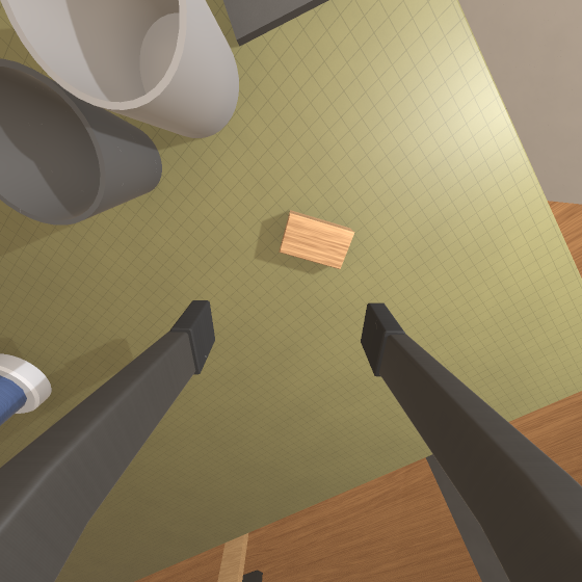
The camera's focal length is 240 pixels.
Q1. I want to know how far the surface at (5, 393) is from the camera.
A. 29.3 cm
B. 20.5 cm
C. 14.3 cm
A1. A

Q2. distance from camera to the block at (316, 240)?
A. 21.6 cm
B. 10.5 cm
A2. A

Q3. Judging by depth only, is the mug at (135, 58) nearer to the viewer than the surface at (315, 308)?
A. Yes
B. No
A3. A

Q4. For this image, determine the depth of the cup at (64, 152).
A. 12.8 cm
B. 18.1 cm
C. 6.4 cm
D. 9.0 cm
A4. B

Q5. Along the viewing direction, how far away is the surface at (406, 543)?
A. 188.0 cm
B. 376.9 cm
C. 93.8 cm
D. 755.7 cm
A5. A

Q6. Could you check which is nearer to the camera, the surface at (95, 380) or the surface at (264, 34)?
A. the surface at (95, 380)
B. the surface at (264, 34)
A6. B

Q7. how far away is the surface at (481, 48) from the camera in this shot
A. 26.1 cm
B. 46.7 cm
A7. B

Q8. How far apart are the cup at (64, 152) and the mug at (135, 58) in real space, point to point?
A. 16.4 cm
B. 8.6 cm
C. 31.2 cm
D. 4.5 cm
A8. B

